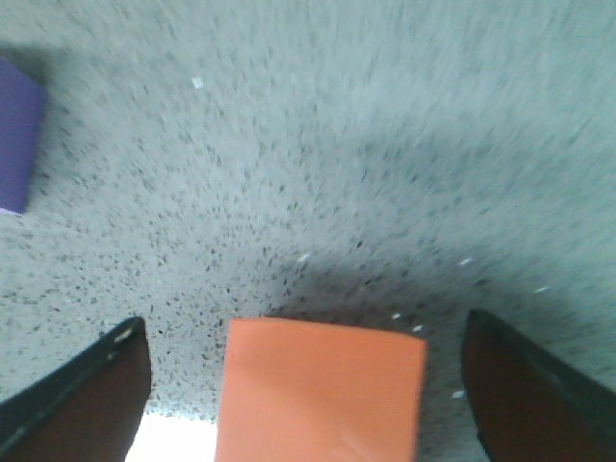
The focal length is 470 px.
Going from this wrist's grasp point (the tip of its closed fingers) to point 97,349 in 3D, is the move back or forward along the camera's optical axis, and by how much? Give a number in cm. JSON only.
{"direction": "back", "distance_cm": 2.2}

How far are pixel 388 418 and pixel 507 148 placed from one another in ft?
0.436

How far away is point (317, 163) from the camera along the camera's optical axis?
0.706 feet

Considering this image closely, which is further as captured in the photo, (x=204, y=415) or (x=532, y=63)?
(x=532, y=63)

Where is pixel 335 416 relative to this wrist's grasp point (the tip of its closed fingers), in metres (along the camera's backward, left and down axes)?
(-0.021, -0.006, 0.025)

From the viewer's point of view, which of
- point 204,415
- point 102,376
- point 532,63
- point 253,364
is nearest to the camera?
point 102,376

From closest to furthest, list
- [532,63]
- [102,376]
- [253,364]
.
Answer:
[102,376] < [253,364] < [532,63]

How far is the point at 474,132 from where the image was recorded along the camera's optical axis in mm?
213

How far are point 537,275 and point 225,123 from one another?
15.2 centimetres

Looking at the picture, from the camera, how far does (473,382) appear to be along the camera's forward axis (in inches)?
4.32

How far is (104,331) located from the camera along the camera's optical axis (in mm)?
206

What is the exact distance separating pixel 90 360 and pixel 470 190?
168mm

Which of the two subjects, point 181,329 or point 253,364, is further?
point 181,329

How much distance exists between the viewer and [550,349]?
0.194 meters

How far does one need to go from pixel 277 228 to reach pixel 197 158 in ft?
0.164

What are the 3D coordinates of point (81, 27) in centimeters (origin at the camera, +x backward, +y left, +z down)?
(-22.8, 10.6, -9.2)

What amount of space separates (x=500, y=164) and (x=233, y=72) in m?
0.129

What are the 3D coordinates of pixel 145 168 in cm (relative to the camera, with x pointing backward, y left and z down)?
(-21.8, 7.3, -2.3)

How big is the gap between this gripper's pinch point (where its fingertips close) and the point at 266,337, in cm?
3.1

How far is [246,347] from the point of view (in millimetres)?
143

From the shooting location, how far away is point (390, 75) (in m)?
0.221

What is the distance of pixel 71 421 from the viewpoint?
78 millimetres

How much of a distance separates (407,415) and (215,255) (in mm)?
108

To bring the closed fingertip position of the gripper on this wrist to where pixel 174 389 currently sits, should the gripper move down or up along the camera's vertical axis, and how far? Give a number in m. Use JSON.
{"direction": "down", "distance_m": 0.039}

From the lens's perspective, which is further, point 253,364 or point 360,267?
point 360,267

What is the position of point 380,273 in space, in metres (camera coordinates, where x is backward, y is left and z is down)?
(-0.204, -0.033, 0.023)

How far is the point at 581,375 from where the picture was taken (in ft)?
0.277
